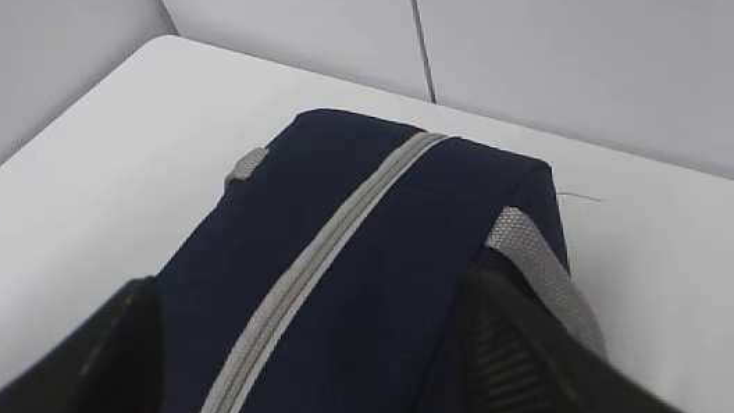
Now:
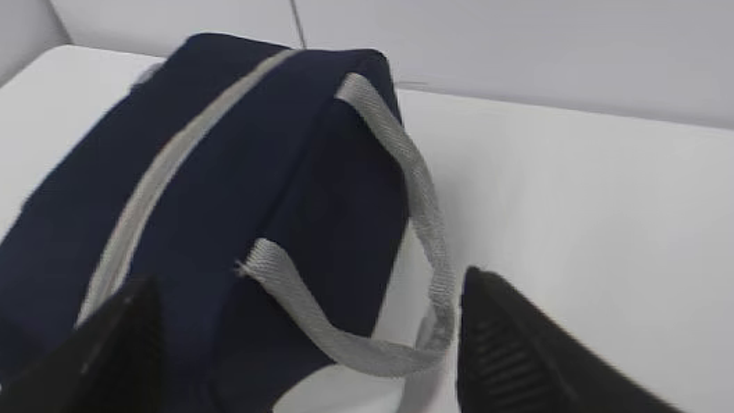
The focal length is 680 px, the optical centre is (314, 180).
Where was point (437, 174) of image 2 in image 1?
[581, 253]
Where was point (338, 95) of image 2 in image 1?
[492, 242]
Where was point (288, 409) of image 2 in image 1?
out of view
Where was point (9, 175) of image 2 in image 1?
[104, 185]
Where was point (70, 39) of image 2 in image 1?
[174, 28]
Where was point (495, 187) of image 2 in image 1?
[656, 282]
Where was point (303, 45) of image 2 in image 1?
[427, 66]
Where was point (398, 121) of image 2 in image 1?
[560, 256]
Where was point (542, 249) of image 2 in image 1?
[717, 383]
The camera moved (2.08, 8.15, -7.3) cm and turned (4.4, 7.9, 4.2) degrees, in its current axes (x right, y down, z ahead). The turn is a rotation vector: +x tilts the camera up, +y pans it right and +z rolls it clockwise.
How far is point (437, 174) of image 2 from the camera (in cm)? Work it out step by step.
Same point in image 1: (581, 253)
Lens distortion: small
Corrected for the turn = (581, 253) rotated by (-4.4, -7.9, -4.2) degrees = (486, 286)
Parallax in y = 286 - 174 = 112 px
Pixels from centre = 286 - 180 = 106 px
Depth = (focal length × move down - pixels from centre × move ahead) / parallax = (680 × 8.15 - 106 × (-7.3)) / 112 = (5542 - (-773.8)) / 112 = 6315.8 / 112 = 56.4 cm
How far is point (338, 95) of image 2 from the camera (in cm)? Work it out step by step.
Same point in image 1: (492, 242)
Lens distortion: small
Corrected for the turn = (492, 242) rotated by (-4.4, -7.9, -4.2) degrees = (402, 283)
Parallax in y = 283 - 95 = 188 px
Pixels from centre = 283 - 180 = 103 px
Depth = (focal length × move down - pixels from centre × move ahead) / parallax = (680 × 8.15 - 103 × (-7.3)) / 188 = (5542 - (-751.9)) / 188 = 6293.9 / 188 = 33.5 cm
